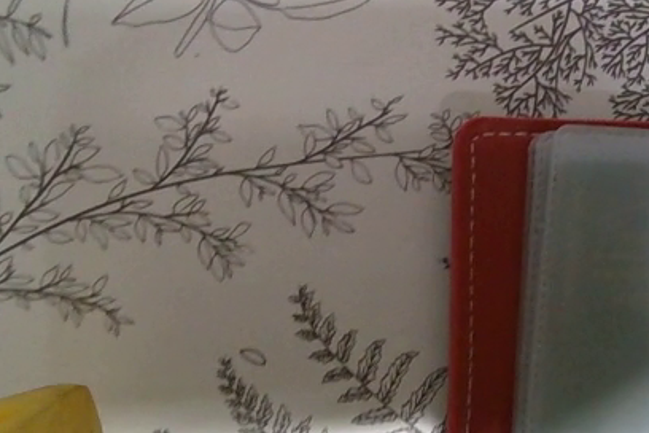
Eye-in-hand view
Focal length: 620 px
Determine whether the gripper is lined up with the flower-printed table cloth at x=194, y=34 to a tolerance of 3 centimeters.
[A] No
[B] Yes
[A]
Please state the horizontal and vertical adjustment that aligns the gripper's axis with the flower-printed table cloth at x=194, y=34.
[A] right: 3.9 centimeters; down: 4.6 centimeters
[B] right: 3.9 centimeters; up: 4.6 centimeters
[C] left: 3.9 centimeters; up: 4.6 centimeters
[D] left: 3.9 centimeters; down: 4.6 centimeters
[C]
